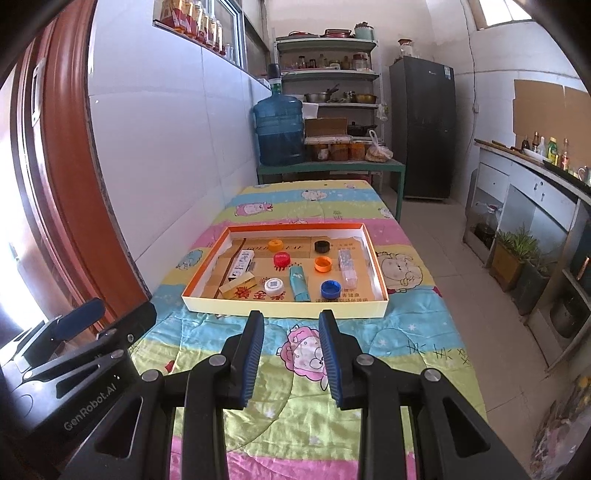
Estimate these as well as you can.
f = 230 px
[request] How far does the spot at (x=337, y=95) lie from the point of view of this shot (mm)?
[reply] 1872
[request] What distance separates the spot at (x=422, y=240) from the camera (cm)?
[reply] 141.6
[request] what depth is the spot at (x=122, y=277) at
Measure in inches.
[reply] 11.6
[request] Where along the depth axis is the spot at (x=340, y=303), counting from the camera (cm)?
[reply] 28.0
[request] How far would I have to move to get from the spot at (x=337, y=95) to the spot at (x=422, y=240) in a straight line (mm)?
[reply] 1692
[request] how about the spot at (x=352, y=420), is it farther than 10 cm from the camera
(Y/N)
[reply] Y
